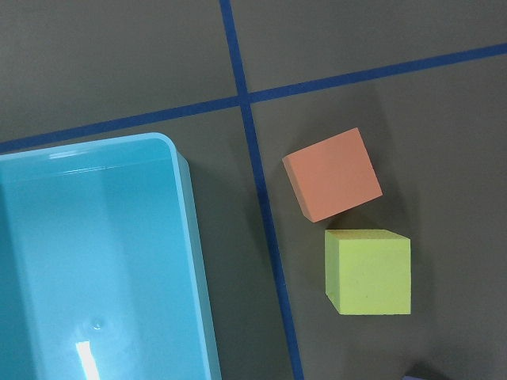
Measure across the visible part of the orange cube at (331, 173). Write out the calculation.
Real size ≈ 6.1 cm
Edges: (318, 141), (346, 210)
Apparent size = √((346 − 318)² + (210 − 141)²) = 74 px
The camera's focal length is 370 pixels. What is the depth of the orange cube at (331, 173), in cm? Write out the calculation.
Depth = focal length × real size / apparent size = 370 × 6.1 / 74 = 30.5 cm
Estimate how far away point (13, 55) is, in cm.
35.7
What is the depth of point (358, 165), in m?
0.31
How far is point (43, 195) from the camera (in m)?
0.36
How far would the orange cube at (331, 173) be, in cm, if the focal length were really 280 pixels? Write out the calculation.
Depth = focal length × real size / apparent size = 280 × 6.1 / 74 = 23.1 cm
